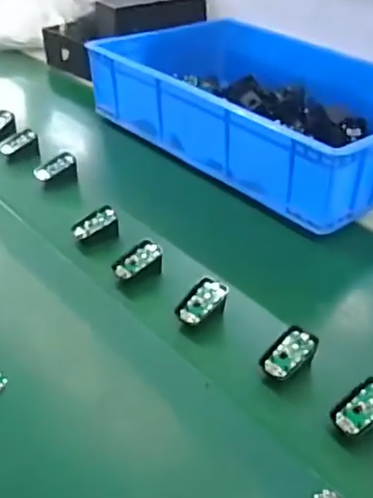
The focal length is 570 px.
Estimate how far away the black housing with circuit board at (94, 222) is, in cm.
85.5
